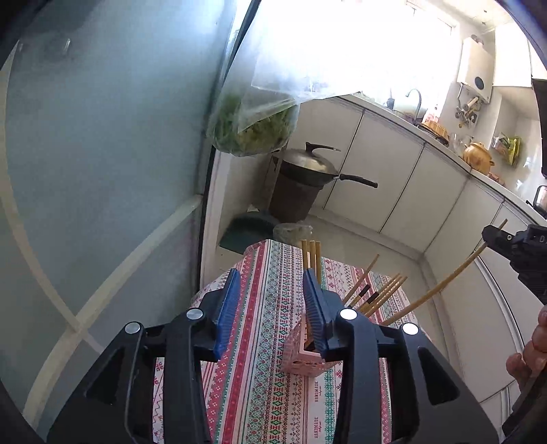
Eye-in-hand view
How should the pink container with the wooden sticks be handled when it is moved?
It should be held gently and kept upright so that its contents do not fall out.
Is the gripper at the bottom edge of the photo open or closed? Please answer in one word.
Open
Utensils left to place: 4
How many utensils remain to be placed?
4 utensils
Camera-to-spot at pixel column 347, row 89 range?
Approx. 0.184 m
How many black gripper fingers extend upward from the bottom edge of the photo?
Two black gripper fingers extend upward from the bottom edge.
